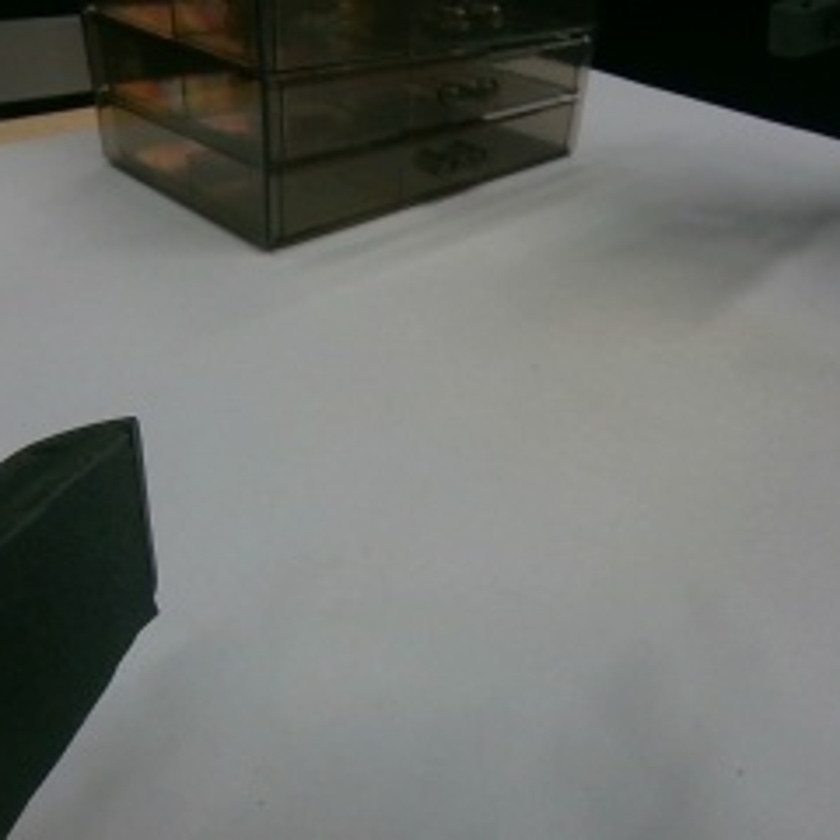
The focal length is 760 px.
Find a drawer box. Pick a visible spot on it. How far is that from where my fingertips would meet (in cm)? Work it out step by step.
Where the fingertips would meet: pixel (520, 464), depth: about 11.2 cm
Drawer box: pixel (288, 117), depth: about 29.6 cm
Ahead = object depth - fingertip depth = 29.6 - 11.2 = 18.4 cm
Right of the fingertips: about -7.3 cm
Down from the fingertips: about -12.5 cm
Total distance = sqrt(ahead^2 + right^2 + down^2) = sqrt(18.4^2 + (-7.3)^2 + (-12.5)^2) = 23.4 cm
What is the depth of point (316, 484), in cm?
21.3
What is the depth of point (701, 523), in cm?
21.7
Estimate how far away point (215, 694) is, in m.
0.159
